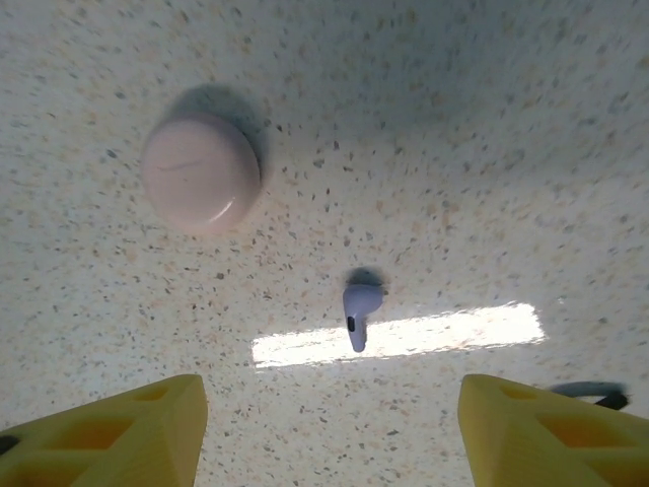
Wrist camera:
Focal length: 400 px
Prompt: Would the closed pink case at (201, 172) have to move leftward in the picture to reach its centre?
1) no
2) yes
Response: 1

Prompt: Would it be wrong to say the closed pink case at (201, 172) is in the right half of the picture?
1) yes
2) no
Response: 1

